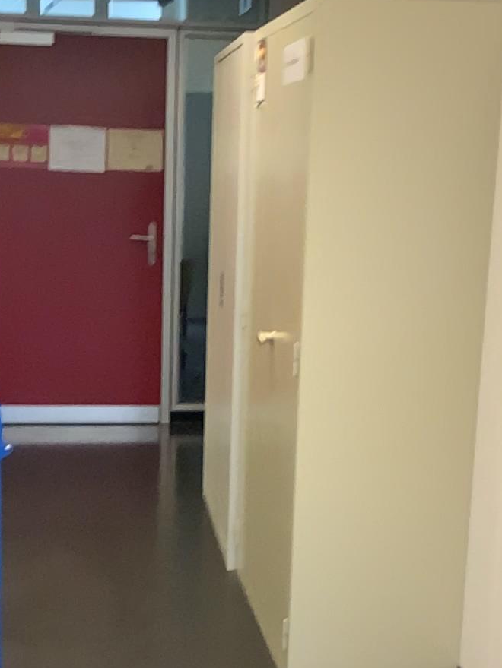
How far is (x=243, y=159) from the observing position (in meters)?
4.37

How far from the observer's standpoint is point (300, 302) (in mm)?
3229

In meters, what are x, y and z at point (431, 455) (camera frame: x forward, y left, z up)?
(3.36, -0.50, -0.34)

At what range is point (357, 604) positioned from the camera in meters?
3.39

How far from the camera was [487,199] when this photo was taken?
3289 millimetres

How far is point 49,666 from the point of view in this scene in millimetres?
3488

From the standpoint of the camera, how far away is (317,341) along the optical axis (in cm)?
325

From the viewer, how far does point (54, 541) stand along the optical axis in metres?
4.62

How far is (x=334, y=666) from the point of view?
3.40 m

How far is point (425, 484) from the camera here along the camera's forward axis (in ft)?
11.0
